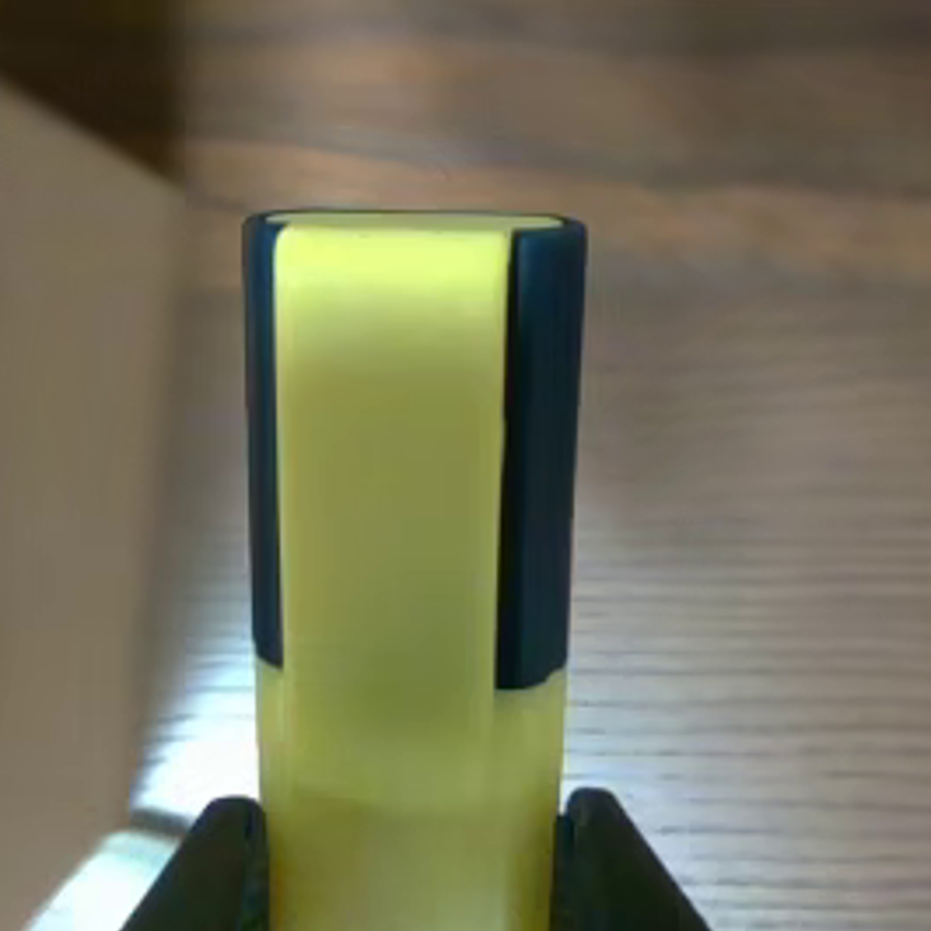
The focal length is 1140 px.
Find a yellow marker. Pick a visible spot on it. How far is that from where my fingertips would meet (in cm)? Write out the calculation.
Where the fingertips would meet: at (396, 888), depth ≈ 9.5 cm
Yellow marker: at (414, 306), depth ≈ 7.3 cm
Ahead = object depth − fingertip depth = 7.3 − 9.5 = -2.2 cm
Right of the fingertips ≈ 0.1 cm
Down from the fingertips ≈ -4.5 cm
Straight-line distance = √(ahead² + right² + down²) = √((-2.2)² + 0.1² + (-4.5)²) = 5.0 cm
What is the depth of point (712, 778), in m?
0.23
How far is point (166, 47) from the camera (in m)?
0.23
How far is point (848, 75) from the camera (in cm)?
22.0
